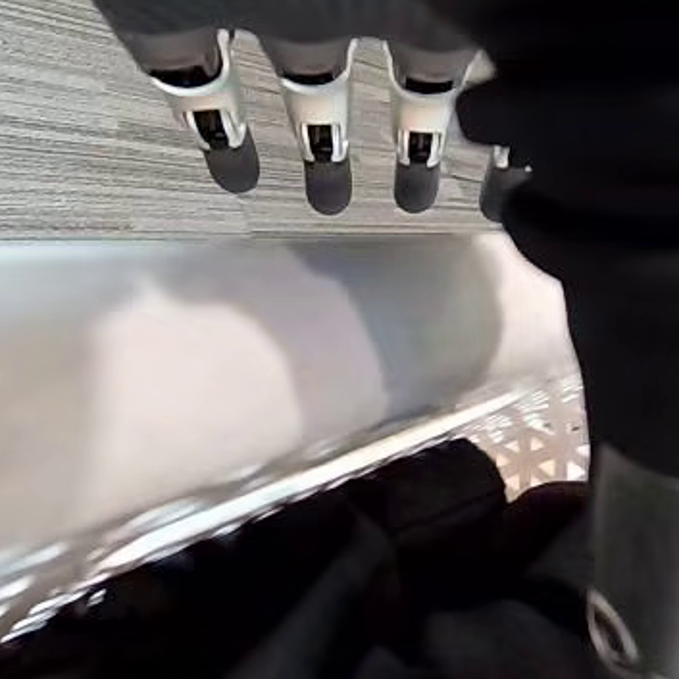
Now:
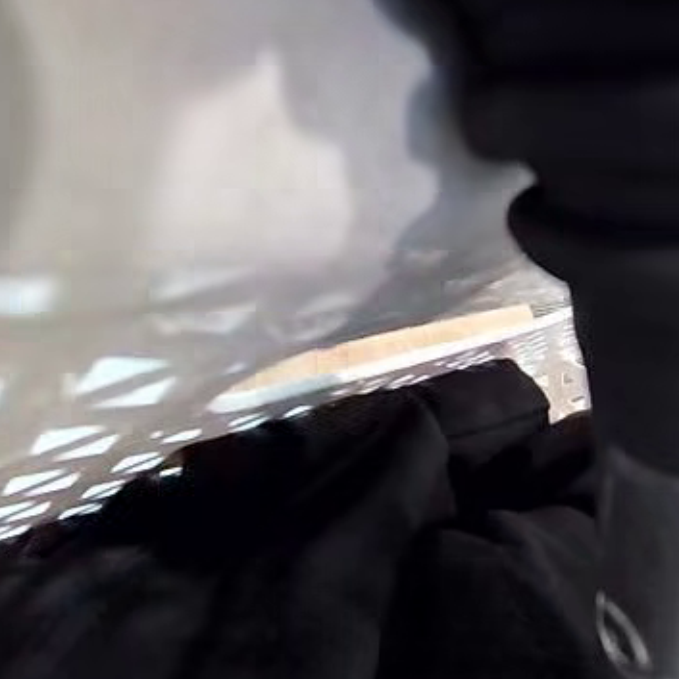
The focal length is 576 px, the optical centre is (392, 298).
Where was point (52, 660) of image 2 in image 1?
out of view
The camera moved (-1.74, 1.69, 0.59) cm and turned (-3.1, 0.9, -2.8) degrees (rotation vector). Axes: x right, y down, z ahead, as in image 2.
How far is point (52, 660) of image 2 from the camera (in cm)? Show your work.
Match in image 1: out of view, so can't triangulate
Depth by eye ≈ 11.8 cm
